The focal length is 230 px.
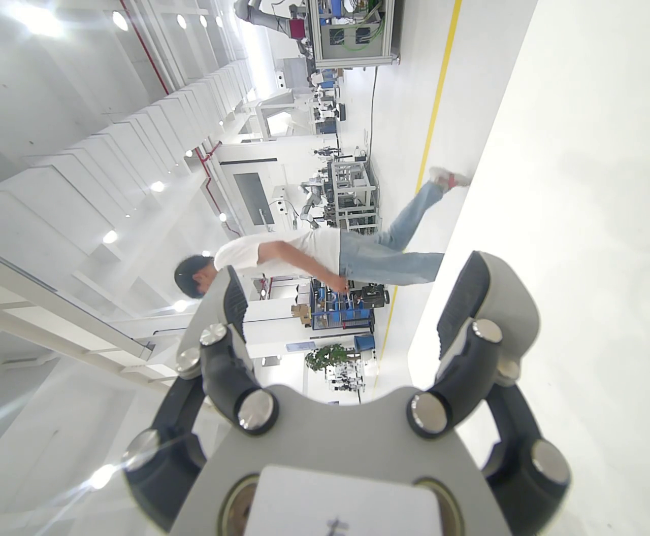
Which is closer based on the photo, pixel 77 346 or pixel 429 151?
pixel 429 151

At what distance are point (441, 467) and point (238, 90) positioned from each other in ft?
21.597

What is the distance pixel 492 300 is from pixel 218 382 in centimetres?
9.6

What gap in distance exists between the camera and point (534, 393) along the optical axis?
272mm

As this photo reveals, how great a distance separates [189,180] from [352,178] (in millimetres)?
3266

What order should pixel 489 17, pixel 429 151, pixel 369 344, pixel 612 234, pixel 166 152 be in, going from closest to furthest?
1. pixel 612 234
2. pixel 489 17
3. pixel 429 151
4. pixel 166 152
5. pixel 369 344

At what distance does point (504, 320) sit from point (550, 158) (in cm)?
24.7

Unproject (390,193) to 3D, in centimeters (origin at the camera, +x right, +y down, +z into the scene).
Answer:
(68.4, -84.3, 335.2)

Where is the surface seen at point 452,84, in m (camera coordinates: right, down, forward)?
(0.757, -1.164, 1.583)

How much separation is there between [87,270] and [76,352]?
158.1 centimetres

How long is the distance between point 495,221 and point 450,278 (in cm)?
17.7

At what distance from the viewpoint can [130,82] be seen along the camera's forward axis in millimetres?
3552

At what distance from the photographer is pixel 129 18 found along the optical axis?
10.943 ft

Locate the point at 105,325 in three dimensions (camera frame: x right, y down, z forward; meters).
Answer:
(-3.682, 1.158, 3.487)

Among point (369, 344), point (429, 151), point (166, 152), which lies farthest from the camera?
point (369, 344)

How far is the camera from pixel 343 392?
657.6cm

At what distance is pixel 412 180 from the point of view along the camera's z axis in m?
2.452

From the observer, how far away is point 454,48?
1.532 meters

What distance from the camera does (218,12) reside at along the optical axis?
15.782ft

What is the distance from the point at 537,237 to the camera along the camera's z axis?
25.1cm

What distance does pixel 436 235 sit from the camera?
203.6 cm

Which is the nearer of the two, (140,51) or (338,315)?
(140,51)

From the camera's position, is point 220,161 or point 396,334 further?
point 220,161
